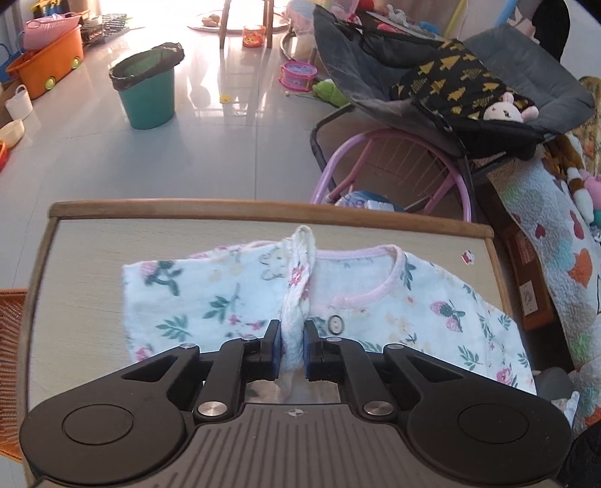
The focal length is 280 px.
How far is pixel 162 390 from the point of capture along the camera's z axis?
62mm

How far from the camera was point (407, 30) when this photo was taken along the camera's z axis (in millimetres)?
1259

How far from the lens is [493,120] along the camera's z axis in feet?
1.44

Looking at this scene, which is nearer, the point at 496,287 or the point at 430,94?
the point at 496,287

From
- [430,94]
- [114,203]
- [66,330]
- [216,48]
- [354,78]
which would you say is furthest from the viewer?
[216,48]

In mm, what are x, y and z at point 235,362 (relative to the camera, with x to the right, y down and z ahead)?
(-20, 33, 83)

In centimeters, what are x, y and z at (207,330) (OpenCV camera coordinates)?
(-6.1, 4.9, 17.8)

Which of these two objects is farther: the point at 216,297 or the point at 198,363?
the point at 216,297

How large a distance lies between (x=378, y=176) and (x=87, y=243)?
2.597 feet

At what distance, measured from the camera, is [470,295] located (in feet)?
0.79

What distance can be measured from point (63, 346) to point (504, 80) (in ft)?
3.84

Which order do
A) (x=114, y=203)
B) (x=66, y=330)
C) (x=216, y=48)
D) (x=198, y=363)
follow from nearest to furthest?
(x=198, y=363) < (x=66, y=330) < (x=114, y=203) < (x=216, y=48)

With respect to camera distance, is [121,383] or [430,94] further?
[430,94]

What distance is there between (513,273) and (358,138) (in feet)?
2.92

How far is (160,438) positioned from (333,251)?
21.3 centimetres

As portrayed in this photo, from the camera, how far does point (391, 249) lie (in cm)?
25.1

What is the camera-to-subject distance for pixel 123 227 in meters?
0.22

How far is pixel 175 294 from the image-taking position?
0.18m

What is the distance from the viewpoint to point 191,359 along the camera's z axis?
0.270 ft

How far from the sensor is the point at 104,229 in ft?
0.71

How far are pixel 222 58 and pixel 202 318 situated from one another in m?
1.60

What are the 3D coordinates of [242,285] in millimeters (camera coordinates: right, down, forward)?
(-38, 19, 192)

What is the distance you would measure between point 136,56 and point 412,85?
3.350ft
